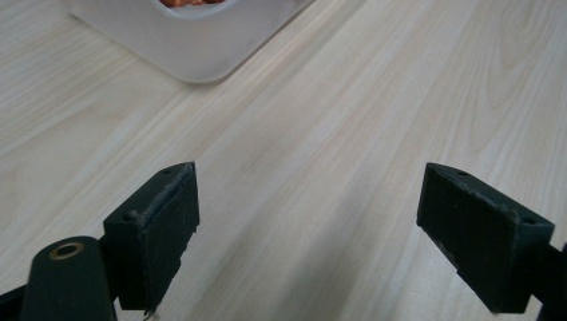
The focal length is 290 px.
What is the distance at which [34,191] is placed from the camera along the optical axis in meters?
0.133

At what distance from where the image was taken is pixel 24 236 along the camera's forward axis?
0.123m

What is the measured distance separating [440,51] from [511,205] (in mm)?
170

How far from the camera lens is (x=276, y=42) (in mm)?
193

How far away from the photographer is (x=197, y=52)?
14.1cm

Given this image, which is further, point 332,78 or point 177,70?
point 332,78

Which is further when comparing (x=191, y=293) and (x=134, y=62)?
(x=134, y=62)

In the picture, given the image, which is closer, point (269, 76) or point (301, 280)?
point (301, 280)

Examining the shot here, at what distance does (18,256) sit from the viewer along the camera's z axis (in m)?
0.119

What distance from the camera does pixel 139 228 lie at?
0.062 m

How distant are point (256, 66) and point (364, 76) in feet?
0.225

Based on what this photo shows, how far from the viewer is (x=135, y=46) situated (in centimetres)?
16.5

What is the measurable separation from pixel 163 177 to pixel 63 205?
0.084 metres

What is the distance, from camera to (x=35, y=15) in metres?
0.190

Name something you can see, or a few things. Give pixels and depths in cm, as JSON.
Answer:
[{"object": "bin", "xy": [194, 46], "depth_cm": 13.6}]

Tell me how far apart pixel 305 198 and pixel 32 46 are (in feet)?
0.623

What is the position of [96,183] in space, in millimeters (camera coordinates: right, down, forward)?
(-89, 11, 137)

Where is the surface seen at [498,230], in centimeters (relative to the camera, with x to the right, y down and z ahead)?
(4.9, 1.6, 6.5)
